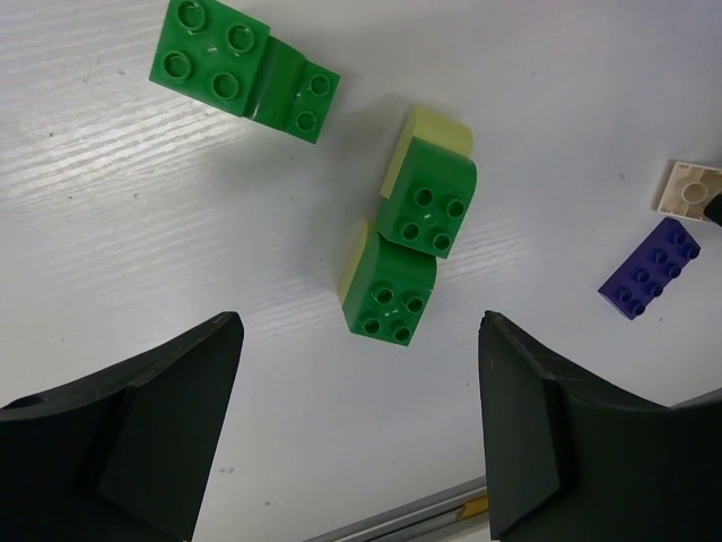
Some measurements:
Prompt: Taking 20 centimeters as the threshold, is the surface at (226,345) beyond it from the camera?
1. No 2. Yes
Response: 1

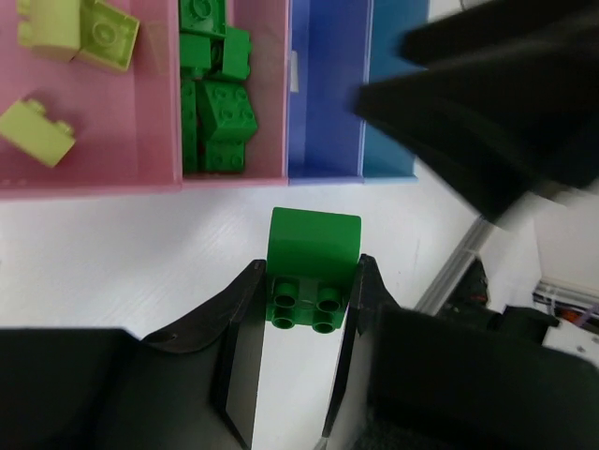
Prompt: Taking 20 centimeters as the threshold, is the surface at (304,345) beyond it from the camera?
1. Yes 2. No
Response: 1

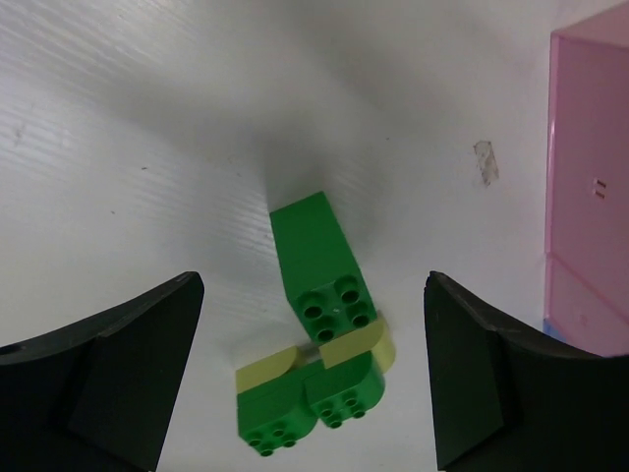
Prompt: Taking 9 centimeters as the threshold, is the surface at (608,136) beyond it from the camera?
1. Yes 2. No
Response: 1

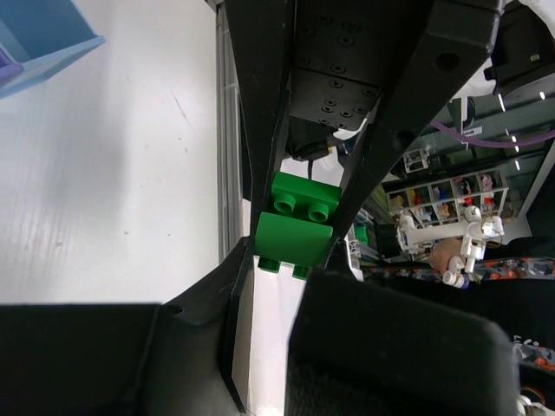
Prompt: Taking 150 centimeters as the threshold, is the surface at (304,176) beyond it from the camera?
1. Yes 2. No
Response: 2

